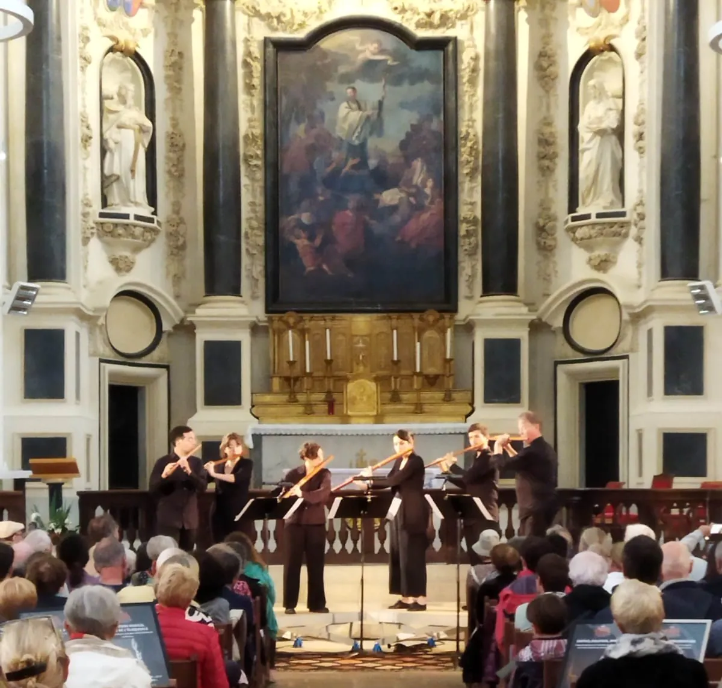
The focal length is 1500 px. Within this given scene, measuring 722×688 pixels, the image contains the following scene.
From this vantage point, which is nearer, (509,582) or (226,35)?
(509,582)

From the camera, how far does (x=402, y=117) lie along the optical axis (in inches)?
752

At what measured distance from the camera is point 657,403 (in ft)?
55.5

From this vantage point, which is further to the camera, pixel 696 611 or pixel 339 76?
pixel 339 76

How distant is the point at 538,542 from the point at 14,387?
10145mm

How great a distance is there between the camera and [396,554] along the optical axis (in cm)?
1242

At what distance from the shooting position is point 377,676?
31.0ft

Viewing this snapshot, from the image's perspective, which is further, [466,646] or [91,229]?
[91,229]

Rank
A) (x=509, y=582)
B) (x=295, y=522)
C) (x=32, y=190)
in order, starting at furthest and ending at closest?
1. (x=32, y=190)
2. (x=295, y=522)
3. (x=509, y=582)

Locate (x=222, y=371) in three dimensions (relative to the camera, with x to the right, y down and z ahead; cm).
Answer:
(-170, 33, 1848)

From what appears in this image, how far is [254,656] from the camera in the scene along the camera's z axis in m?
8.25

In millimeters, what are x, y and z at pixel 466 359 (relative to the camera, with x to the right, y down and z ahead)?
(1339, 198, 18984)

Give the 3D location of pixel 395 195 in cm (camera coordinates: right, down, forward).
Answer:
(44, -190, 1914)

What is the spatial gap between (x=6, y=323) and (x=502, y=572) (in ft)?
32.0

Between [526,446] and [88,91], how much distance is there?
8465 millimetres

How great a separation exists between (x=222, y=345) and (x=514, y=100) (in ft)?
15.5

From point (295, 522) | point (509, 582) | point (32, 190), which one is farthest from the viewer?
point (32, 190)

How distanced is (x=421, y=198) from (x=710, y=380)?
4488mm

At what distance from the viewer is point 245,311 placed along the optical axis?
18625mm

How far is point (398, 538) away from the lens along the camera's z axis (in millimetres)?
12227

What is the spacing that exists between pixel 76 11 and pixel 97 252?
9.30 feet

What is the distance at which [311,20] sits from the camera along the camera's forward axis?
19.2 metres

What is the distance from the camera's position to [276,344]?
734 inches
